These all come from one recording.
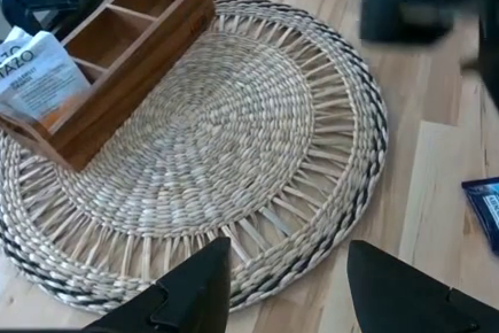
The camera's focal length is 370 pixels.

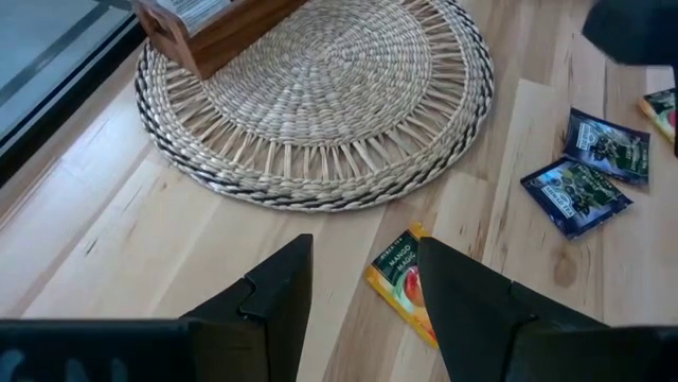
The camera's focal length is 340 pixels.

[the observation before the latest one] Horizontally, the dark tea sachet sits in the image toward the right.
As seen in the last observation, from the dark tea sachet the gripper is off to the left.
